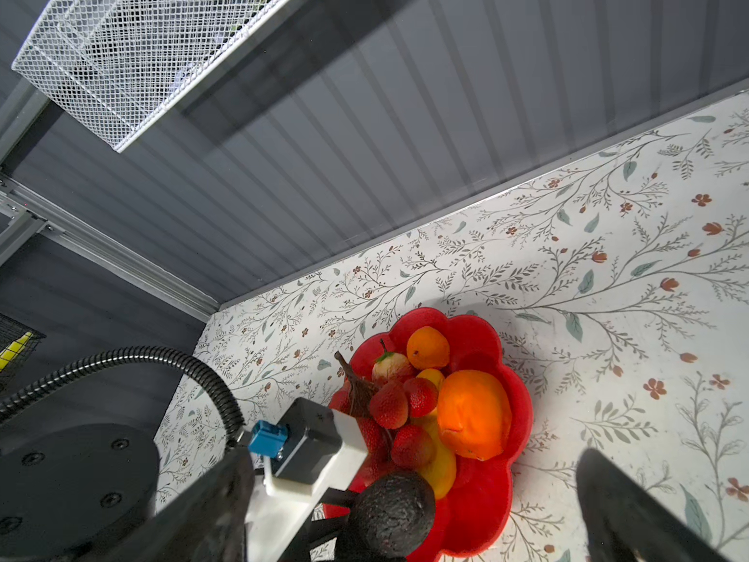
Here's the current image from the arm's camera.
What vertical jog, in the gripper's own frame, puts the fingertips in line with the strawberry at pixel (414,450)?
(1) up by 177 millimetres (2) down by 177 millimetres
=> (2) down by 177 millimetres
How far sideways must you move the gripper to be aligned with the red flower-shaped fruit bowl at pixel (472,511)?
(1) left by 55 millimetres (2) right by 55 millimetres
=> (2) right by 55 millimetres
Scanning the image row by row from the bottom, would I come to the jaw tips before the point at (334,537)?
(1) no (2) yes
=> (1) no
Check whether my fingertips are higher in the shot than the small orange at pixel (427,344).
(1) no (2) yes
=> (1) no
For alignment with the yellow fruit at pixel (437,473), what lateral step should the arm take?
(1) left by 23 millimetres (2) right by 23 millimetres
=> (2) right by 23 millimetres
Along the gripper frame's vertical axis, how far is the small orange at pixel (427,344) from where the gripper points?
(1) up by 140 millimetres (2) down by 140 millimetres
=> (2) down by 140 millimetres
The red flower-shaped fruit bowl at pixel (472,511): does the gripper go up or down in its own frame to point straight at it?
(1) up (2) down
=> (2) down
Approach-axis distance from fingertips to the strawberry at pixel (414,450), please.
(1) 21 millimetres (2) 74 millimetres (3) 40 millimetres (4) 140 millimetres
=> (4) 140 millimetres
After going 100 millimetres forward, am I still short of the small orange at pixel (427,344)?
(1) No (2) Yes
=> (2) Yes
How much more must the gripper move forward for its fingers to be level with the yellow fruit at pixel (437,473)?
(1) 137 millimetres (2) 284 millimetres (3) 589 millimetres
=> (1) 137 millimetres
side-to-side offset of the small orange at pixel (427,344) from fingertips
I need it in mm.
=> right by 17 millimetres
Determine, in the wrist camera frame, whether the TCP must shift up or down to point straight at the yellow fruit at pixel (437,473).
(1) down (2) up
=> (1) down
